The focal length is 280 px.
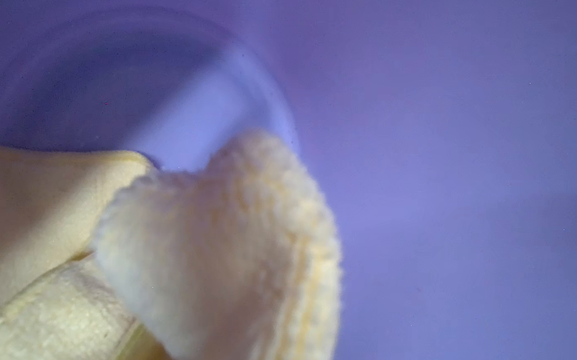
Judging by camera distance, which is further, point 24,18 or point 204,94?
point 204,94

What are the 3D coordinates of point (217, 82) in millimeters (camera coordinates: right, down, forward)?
(-42, -53, 160)

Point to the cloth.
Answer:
(217, 251)

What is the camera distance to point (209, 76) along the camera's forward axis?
157mm

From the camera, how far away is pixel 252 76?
170 mm

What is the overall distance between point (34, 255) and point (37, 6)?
102 mm

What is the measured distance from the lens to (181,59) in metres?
0.15

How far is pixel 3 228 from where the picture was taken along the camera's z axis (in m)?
0.11

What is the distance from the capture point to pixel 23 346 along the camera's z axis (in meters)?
0.09

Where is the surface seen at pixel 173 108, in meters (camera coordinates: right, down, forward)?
(-0.065, -0.038, 0.152)

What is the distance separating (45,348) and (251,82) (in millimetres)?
153

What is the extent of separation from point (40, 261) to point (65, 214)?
2.2cm

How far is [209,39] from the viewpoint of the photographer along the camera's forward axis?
5.90 inches

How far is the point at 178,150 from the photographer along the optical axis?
160 millimetres

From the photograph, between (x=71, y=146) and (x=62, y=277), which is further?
(x=71, y=146)

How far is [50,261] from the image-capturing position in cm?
11.6

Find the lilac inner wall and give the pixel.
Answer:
[463, 156]
